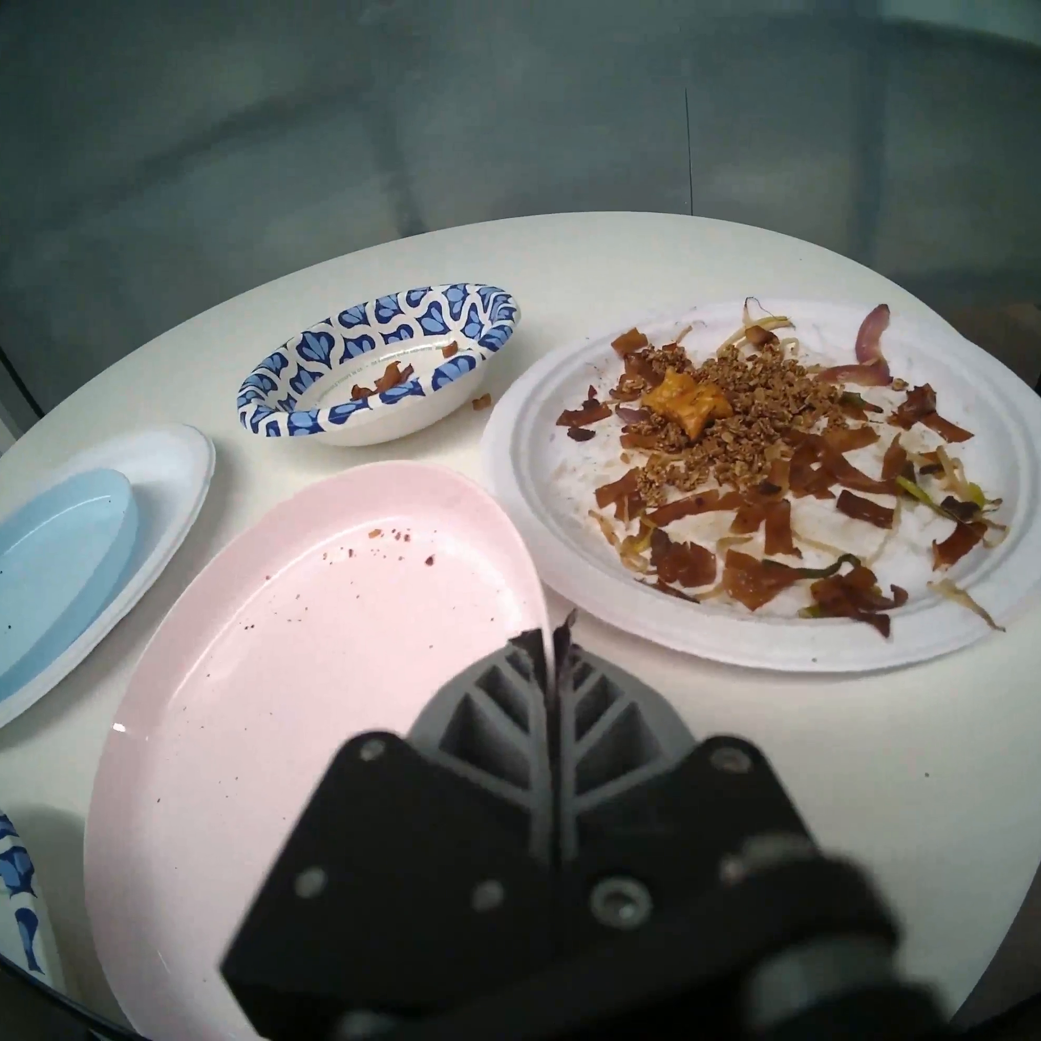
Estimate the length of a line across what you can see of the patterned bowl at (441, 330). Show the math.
True size: about 16.2 cm
Opposite edges: (239, 416), (515, 326)
Size in pixels = sqrt((515 - 239)^2 + (416 - 326)^2) = 290 px
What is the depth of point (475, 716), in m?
0.092
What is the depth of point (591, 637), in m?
0.181
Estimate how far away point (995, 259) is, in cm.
79.0
